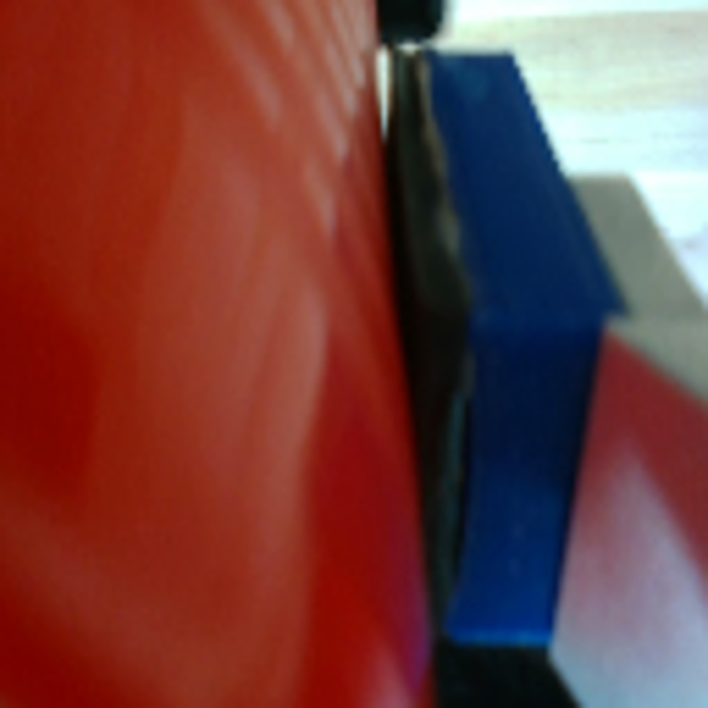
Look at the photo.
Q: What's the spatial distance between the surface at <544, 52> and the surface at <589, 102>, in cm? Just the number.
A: 3.0
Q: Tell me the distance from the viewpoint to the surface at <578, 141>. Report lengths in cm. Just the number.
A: 35.9
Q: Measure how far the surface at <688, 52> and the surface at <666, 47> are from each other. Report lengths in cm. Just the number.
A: 1.2
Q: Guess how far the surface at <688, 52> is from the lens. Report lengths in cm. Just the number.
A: 33.5
